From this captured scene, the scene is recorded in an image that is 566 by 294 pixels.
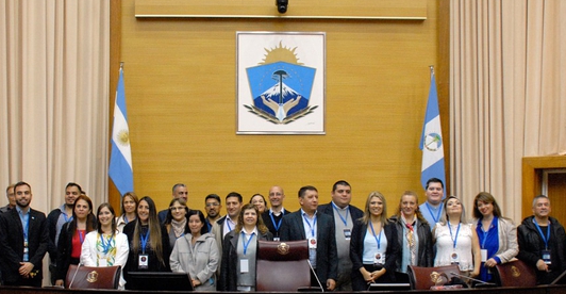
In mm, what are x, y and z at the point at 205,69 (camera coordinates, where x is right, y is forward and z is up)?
(-822, 7852, 820)

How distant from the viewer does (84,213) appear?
5907 millimetres

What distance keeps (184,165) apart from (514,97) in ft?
11.5

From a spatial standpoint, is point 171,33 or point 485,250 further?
point 171,33

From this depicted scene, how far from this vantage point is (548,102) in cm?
761

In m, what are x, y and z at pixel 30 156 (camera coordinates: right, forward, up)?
(-2.54, 7.33, -0.09)

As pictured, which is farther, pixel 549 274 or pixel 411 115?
pixel 411 115

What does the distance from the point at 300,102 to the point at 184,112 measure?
1.24 metres

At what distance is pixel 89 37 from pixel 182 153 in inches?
60.4

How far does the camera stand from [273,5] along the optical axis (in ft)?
25.8

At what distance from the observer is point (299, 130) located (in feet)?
25.8

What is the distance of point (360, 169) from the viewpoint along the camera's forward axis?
7894 millimetres

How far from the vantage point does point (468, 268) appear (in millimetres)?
5501

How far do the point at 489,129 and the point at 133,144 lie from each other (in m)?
3.76

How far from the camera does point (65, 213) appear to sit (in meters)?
6.63

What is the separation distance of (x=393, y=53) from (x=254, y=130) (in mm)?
1720

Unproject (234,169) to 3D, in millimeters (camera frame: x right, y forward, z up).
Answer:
(-514, 7791, -243)

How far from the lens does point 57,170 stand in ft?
24.3

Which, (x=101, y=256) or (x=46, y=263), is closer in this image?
(x=101, y=256)

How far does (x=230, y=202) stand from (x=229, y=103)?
6.11ft

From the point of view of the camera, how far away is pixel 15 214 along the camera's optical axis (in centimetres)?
628
